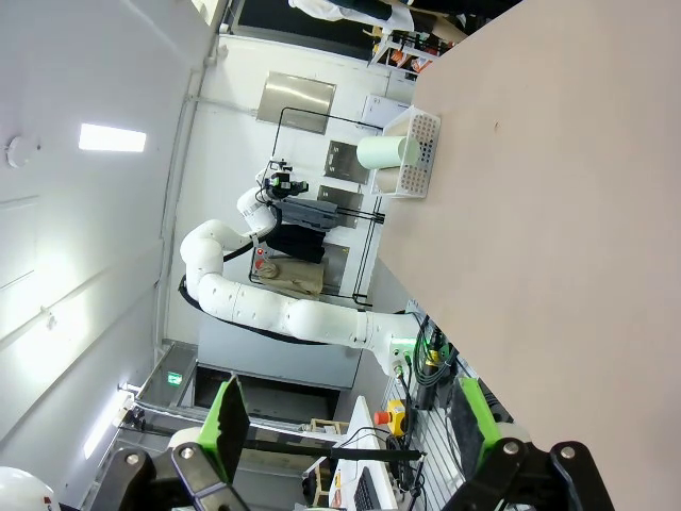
From the look of it, pixel (328, 300) is 13.8 feet from the camera.
The distance from the basket near (424, 149) to pixel (597, 35) is 1.7 feet.
The camera's distance to pixel (205, 152) is greater than its distance to pixel (448, 476) by 10.0 feet.
Checking pixel (166, 165) against the basket near (424, 149), the one with less depth is the basket near (424, 149).
In camera coordinates, pixel (186, 103) has a depth of 11.4 feet.
Pixel (597, 35) is at a depth of 1.0 feet.
